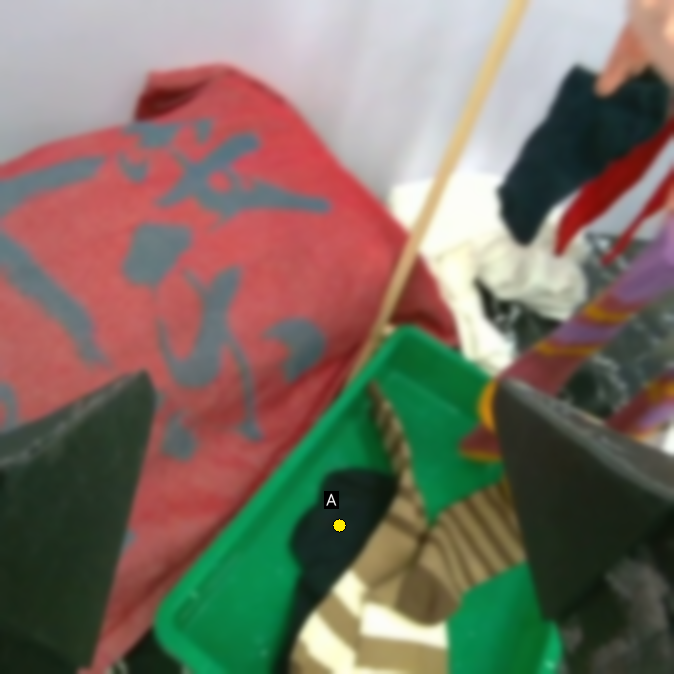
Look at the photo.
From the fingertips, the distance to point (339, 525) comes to 371 mm.
